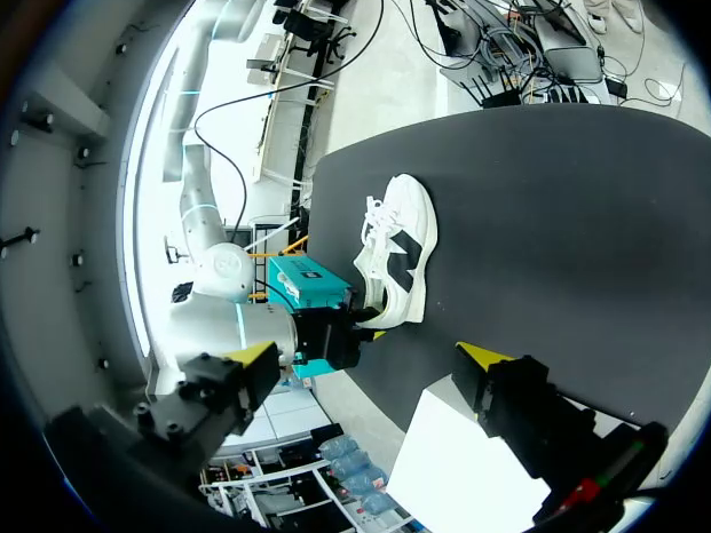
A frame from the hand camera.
how far away is the sneaker at pixel (397, 251) from the camera in this shot
I need it in cm. Just the number. -> 40
Tell me the distance from the viewpoint to pixel (469, 192). I need it in cm. Just the number. -> 35
What's the camera depth reading for pixel (344, 145) (cm)? Just the number. -> 228
How far would I have to move to get from pixel (334, 376) to the sneaker at pixel (397, 251) in a straight line (cm)? Just the number. -> 255
I'd like the distance from the camera to pixel (218, 96). I need it in cm. Just the number. -> 233
